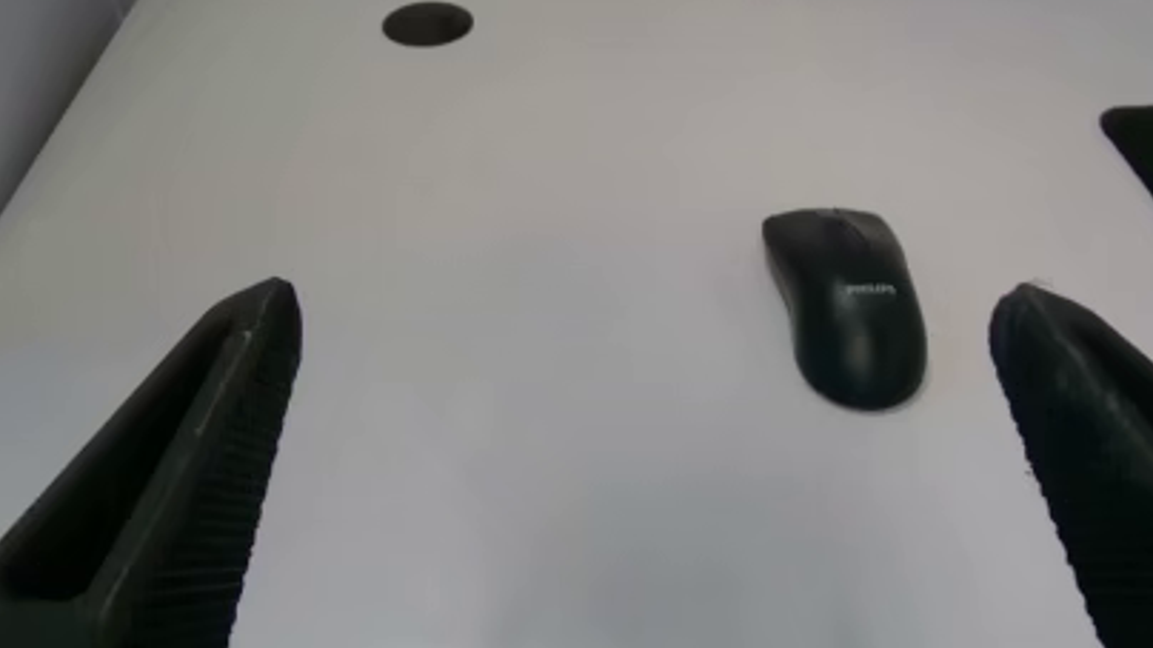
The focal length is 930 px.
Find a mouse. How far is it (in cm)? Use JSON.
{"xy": [831, 246], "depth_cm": 40.4}
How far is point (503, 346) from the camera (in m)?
0.405
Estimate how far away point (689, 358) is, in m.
0.402
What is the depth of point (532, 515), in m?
0.346
